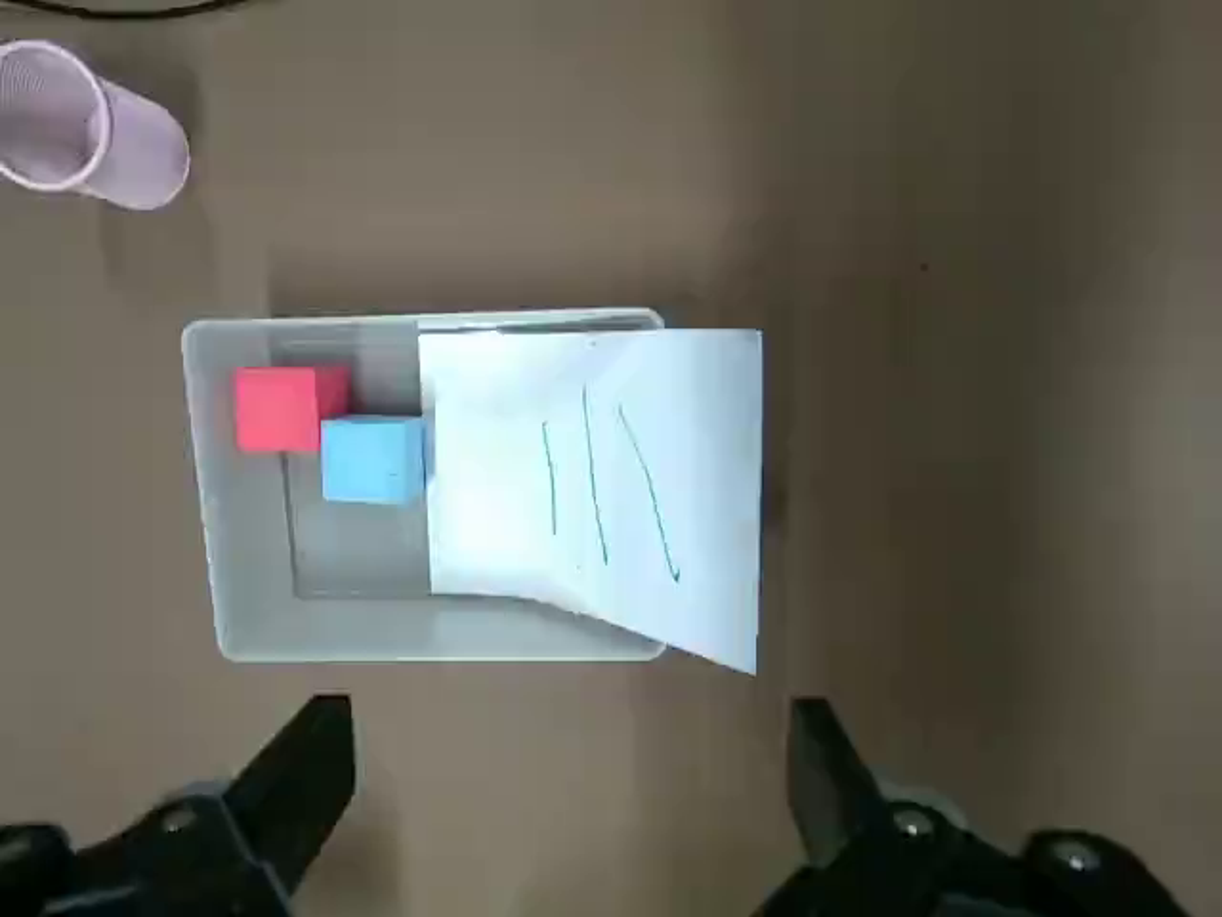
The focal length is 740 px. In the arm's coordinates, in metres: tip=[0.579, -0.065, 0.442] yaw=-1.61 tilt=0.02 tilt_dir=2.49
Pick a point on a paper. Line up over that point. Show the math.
Paper: pixel (596, 459)
Going straight down, the gripper lands at: (618, 463)
Offset right in the image ≈ -0.017 m
Offset up in the image ≈ -0.001 m
Image right, in the arm's axes = (cos(yaw), sin(yaw)) = (cos(-1.61), sin(-1.61)) = (-0.039, -0.999)
Image up, in the arm's axes = (-sin(yaw), cos(yaw)) = (0.999, -0.039)
Move = offset right × image right + offset up × image up = -0.017 × (-0.039, -0.999) + (-0.001) × (0.999, -0.039) = (0.000, 0.017) m
Target = tip + move = (0.579, -0.065) + (0.000, 0.017) = (0.579, -0.048) m
Distance to move = √(0.000² + 0.017²) = 0.017 m
Already lined up (within 0.02 m)? 0.017 < 0.02, so yes
